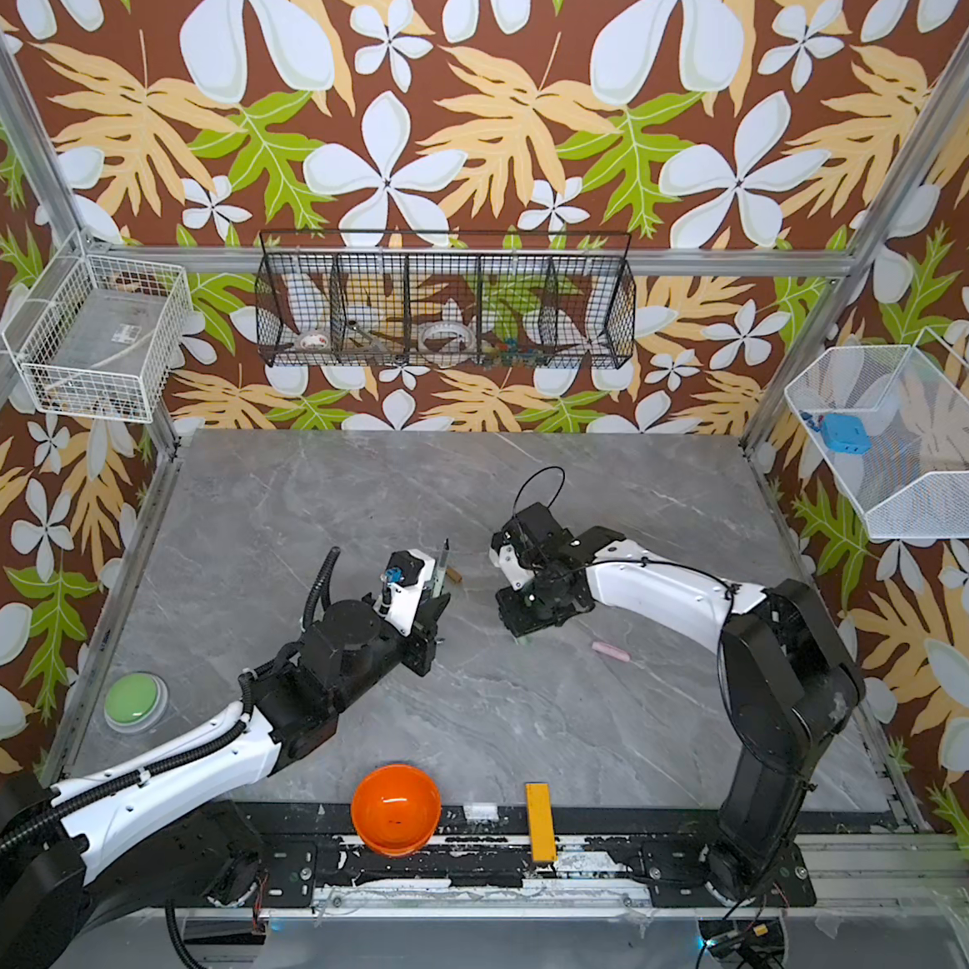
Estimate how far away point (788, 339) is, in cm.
108.2
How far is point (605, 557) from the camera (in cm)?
65.0
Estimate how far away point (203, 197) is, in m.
0.890
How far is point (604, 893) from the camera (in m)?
0.743
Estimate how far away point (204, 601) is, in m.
0.999
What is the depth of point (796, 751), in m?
0.485
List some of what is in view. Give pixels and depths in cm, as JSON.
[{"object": "orange bowl", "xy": [397, 808], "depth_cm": 78.2}, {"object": "black wire basket", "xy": [339, 297], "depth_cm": 98.4}, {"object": "blue object in basket", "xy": [844, 433], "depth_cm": 87.1}, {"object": "aluminium left corner post", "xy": [42, 165], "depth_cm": 82.9}, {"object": "black base rail", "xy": [300, 855], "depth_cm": 76.7}, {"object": "green push button", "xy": [136, 701], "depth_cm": 87.7}]
